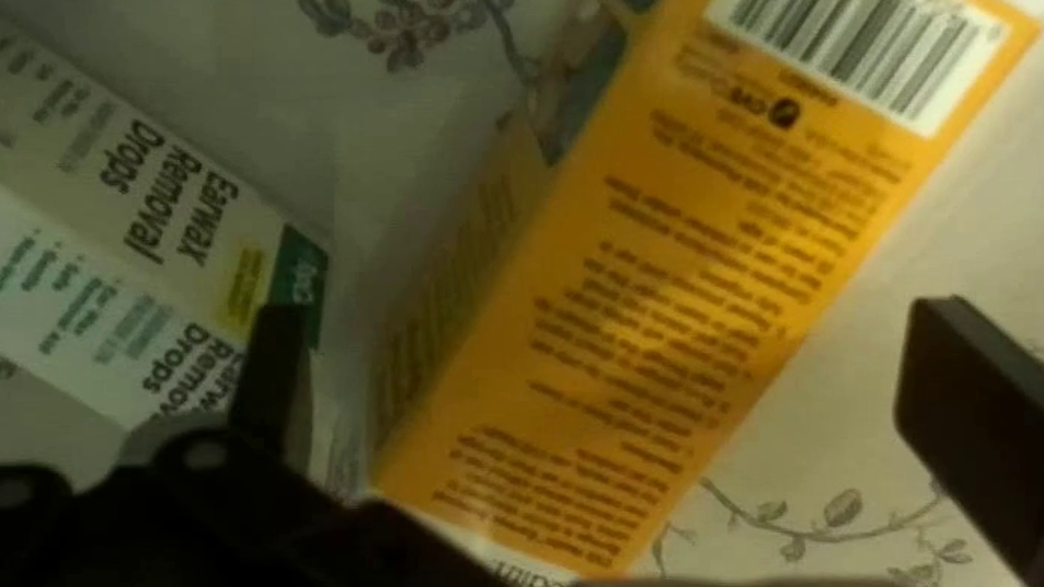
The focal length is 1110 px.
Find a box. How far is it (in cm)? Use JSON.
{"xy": [782, 58], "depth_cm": 15.2}
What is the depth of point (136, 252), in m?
0.17
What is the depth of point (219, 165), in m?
0.21
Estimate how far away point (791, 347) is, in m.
0.17
